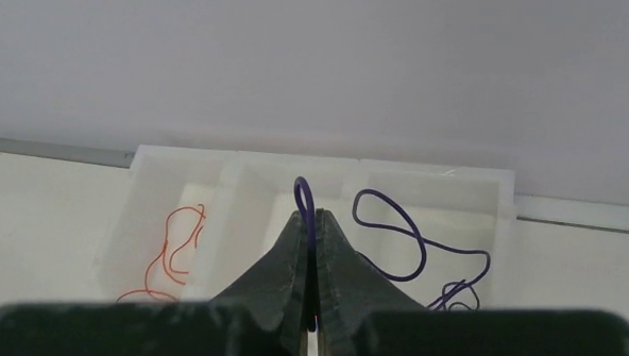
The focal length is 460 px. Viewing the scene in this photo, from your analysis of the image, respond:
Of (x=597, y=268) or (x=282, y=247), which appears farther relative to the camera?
(x=597, y=268)

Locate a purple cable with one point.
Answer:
(302,196)

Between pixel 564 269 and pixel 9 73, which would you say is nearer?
pixel 564 269

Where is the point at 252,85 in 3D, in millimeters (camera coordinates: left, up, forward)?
(49, 72, 352)

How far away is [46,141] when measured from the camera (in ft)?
2.093

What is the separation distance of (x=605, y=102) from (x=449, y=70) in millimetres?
92

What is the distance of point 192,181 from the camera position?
0.518m

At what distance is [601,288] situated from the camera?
1.177ft

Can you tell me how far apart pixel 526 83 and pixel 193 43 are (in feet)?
0.716

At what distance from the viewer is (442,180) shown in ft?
1.220

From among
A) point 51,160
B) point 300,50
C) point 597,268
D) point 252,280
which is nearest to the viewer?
point 252,280

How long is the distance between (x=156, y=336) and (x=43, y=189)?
68.3 cm

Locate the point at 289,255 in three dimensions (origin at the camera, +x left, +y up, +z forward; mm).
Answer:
(6, -17, 102)

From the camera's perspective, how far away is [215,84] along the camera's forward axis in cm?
36.4

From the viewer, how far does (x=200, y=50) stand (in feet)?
1.056

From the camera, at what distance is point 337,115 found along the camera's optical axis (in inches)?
14.27

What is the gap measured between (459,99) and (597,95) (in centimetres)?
7.9

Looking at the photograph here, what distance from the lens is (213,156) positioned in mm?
439
